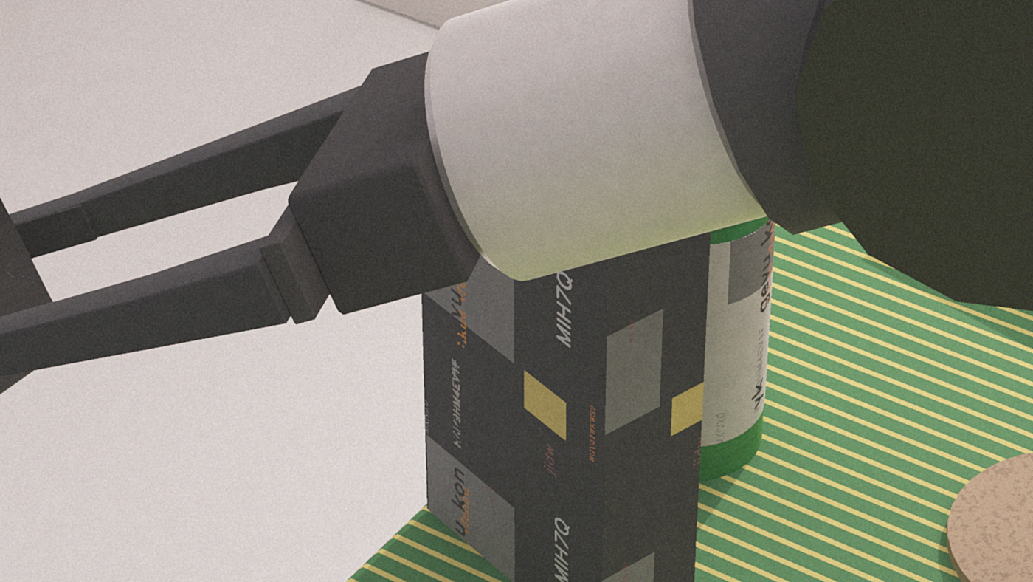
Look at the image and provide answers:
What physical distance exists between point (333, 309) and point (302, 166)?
1364 mm

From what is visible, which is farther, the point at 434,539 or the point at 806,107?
the point at 434,539

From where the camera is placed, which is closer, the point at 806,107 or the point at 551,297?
the point at 806,107

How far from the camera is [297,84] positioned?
2359 mm

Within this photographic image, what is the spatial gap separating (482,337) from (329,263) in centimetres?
19.5

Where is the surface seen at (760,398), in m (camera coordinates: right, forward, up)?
(0.079, 0.960, -0.035)

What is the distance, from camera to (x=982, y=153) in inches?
24.57

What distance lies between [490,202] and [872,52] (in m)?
0.106

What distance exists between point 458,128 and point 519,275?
0.042 m

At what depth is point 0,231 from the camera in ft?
2.476

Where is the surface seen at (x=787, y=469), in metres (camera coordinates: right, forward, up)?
(0.088, 0.967, -0.058)

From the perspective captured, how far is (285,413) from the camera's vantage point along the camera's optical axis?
80.00 inches

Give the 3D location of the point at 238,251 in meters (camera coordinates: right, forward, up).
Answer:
(-0.065, 0.689, 0.009)

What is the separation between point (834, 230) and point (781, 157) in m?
0.426

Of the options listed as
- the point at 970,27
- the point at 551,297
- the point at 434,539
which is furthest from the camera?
the point at 434,539

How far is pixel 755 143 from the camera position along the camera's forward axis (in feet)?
2.135

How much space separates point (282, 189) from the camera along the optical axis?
2.244 m

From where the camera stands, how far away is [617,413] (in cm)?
84.2

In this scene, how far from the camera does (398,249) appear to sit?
26.87 inches

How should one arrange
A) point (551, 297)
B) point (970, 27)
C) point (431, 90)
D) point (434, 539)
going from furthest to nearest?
point (434, 539) → point (551, 297) → point (431, 90) → point (970, 27)

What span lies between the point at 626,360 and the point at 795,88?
0.203m

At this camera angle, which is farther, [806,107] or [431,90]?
[431,90]

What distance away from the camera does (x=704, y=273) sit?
2.745ft
